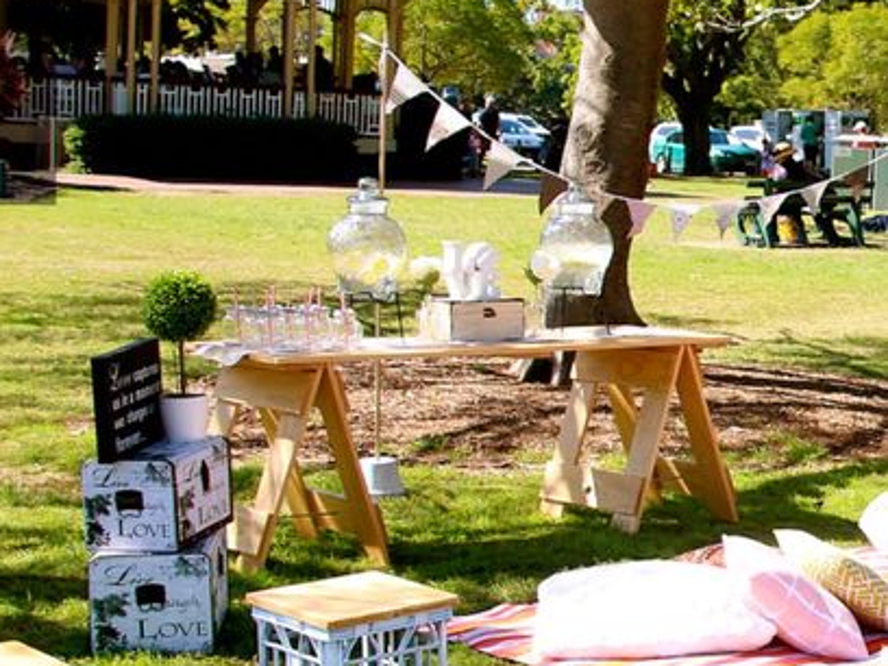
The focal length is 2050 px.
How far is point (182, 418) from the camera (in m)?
6.547
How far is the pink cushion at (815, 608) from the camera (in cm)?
642.6
